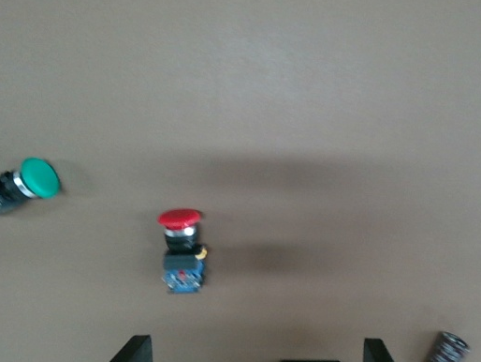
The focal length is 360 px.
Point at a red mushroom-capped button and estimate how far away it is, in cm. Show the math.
Position in the image: (177, 218)
Endpoints: (157, 219), (199, 219)
Size in pixels = 199 - 157 = 42 px
True size ≈ 3.8 cm
Distance = focal length * true size / size in pixels = 360 * 3.8 / 42 = 32.6 cm
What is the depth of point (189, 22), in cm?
31.9
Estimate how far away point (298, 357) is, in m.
0.411
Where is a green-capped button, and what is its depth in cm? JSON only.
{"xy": [37, 175], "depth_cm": 32.4}
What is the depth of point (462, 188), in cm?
36.7
